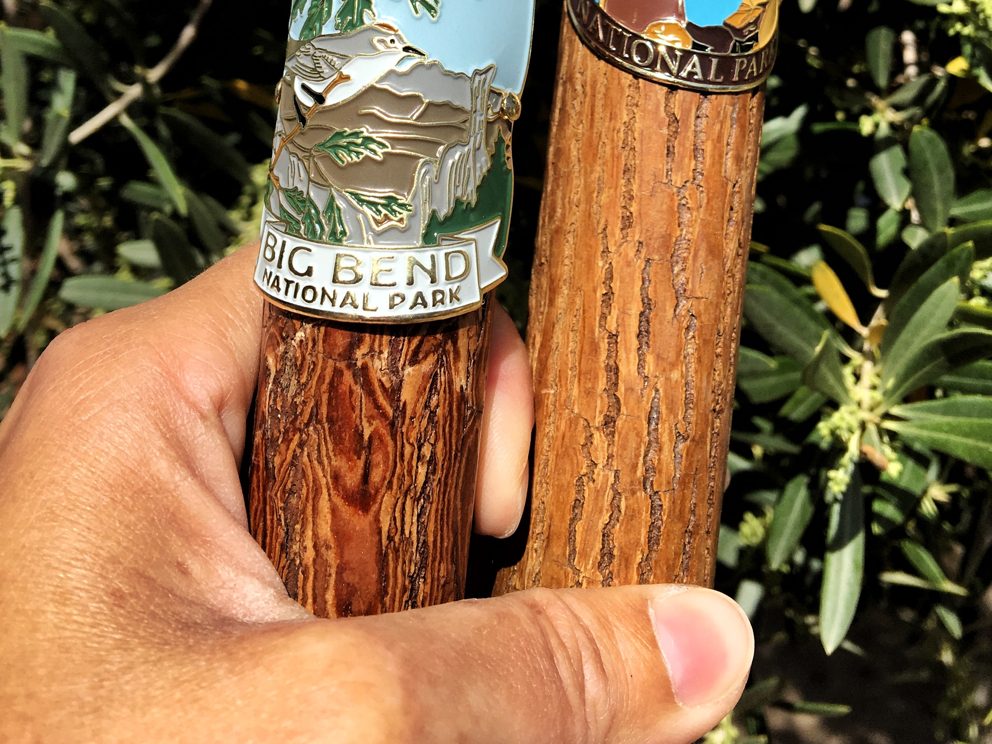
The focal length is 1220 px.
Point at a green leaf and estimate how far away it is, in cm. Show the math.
Pixel: (842, 565)
Edges: (831, 652), (855, 467)
Apparent span = sqrt((855 - 831)**2 + (652 - 467)**2) = 187 px
Real span ~ 3.3 cm
Distance = focal length * real span / apparent span = 1220 * 3.3 / 187 = 21.5 cm
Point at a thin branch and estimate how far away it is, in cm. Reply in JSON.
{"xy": [178, 43], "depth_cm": 27.6}
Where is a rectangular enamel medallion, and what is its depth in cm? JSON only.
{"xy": [398, 121], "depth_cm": 15.9}
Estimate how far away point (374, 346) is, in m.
0.161
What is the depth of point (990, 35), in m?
0.213
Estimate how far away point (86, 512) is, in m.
0.163
